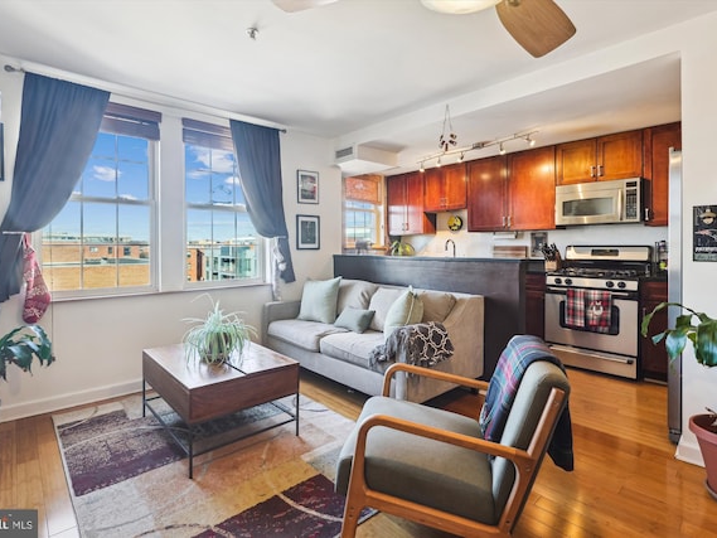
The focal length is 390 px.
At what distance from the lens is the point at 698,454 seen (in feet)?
7.36

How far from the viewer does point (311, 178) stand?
15.1 feet

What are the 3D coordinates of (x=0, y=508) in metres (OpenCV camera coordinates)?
(-1.71, 1.14, 1.83)

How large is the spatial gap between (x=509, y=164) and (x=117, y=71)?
4125 mm

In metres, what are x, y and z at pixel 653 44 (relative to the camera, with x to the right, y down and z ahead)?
(1.80, -1.37, 2.40)

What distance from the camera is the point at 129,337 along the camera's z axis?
3359 mm

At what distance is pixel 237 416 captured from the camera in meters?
2.83

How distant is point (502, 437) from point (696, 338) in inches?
46.8

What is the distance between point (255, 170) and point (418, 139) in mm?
1787

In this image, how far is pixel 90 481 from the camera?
206cm

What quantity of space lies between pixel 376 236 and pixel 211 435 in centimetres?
403

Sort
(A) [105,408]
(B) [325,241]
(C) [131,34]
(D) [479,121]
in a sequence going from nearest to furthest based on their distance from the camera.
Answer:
(C) [131,34] < (A) [105,408] < (D) [479,121] < (B) [325,241]

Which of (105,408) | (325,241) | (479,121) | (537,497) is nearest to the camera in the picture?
(537,497)

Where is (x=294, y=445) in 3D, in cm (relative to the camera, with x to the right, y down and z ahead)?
(-41, 112, 246)

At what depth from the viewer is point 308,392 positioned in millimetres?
3368

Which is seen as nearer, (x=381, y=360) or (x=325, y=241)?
(x=381, y=360)

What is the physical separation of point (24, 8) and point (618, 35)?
348 centimetres

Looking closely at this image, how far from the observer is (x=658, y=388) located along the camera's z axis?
11.5ft

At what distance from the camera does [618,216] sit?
3.97 m

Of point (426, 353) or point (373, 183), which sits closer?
point (426, 353)

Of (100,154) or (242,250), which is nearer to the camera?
(100,154)

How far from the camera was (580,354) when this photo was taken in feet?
13.2

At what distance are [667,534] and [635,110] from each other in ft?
10.3
